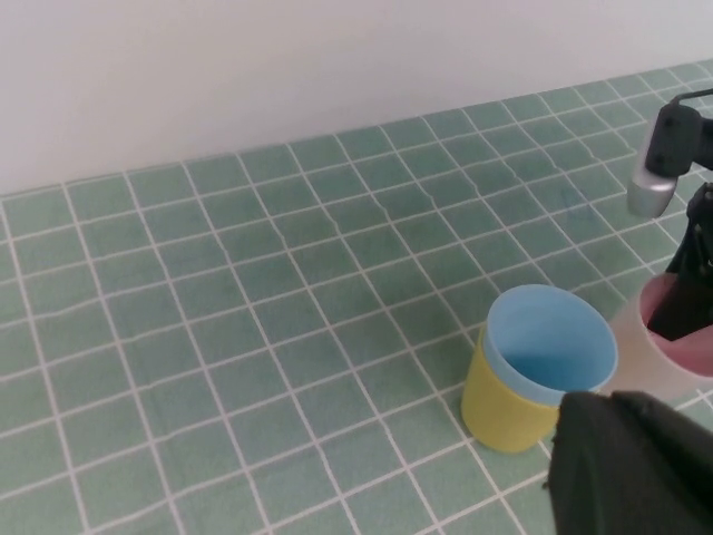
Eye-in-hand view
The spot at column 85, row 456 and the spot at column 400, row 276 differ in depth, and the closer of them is the spot at column 85, row 456.
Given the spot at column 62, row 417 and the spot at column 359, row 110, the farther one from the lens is the spot at column 359, row 110.
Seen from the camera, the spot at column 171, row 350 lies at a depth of 17.2 inches.
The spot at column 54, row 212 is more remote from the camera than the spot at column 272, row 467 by 4.4 inches.
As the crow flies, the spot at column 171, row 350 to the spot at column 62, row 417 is 2.9 inches.
